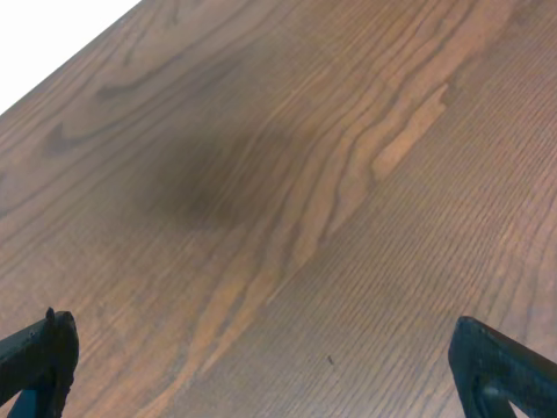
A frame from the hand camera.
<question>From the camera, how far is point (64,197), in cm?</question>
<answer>35.5</answer>
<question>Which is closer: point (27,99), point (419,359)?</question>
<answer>point (419,359)</answer>
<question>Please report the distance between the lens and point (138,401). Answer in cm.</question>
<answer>29.1</answer>
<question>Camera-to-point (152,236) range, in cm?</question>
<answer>33.6</answer>
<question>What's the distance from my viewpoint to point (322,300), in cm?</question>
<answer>30.8</answer>
